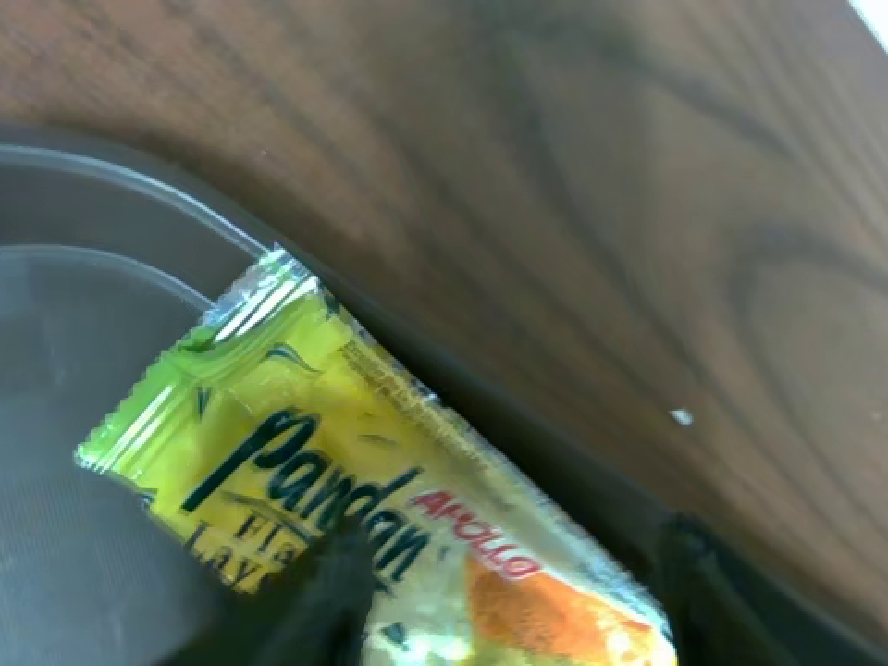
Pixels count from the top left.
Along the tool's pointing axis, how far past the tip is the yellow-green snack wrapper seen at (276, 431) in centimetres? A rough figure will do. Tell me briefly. Still 1 cm.
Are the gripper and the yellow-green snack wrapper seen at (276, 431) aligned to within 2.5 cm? nope
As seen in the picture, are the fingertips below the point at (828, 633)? Nope.
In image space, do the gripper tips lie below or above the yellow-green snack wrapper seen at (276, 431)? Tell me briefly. The gripper tips appear below the yellow-green snack wrapper seen at (276, 431) in the image.
